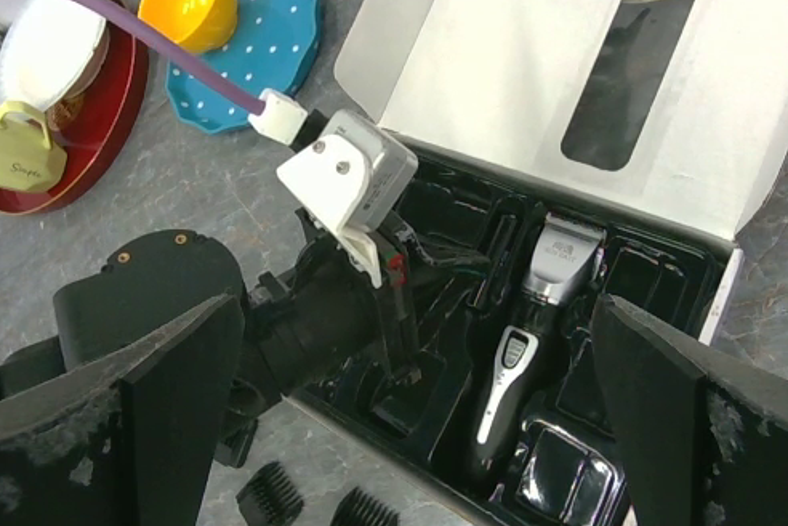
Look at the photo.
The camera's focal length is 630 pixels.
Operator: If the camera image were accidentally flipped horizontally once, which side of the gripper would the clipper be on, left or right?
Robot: Left.
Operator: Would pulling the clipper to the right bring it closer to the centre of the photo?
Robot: No.
